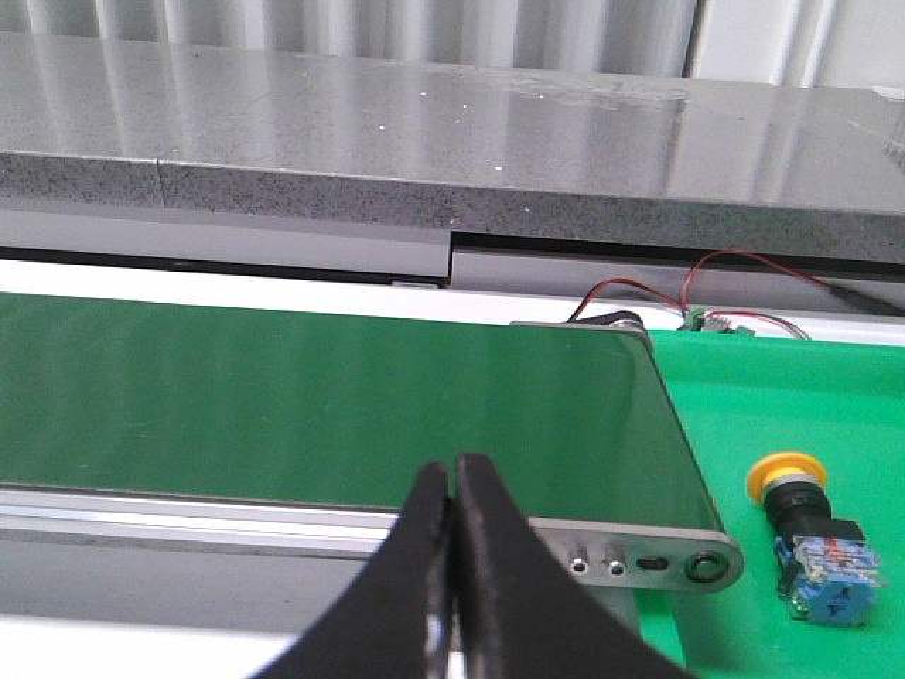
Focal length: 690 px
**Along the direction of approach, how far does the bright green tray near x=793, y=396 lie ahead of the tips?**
28.6 centimeters

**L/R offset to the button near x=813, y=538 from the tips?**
right: 15.2 centimeters

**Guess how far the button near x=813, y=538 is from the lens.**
29.5 centimeters

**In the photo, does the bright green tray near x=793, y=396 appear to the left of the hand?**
no

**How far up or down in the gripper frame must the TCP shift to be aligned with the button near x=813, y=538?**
down: 11.7 centimeters

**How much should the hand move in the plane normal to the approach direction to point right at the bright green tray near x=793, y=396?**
right: 21.1 centimeters, down: 12.2 centimeters

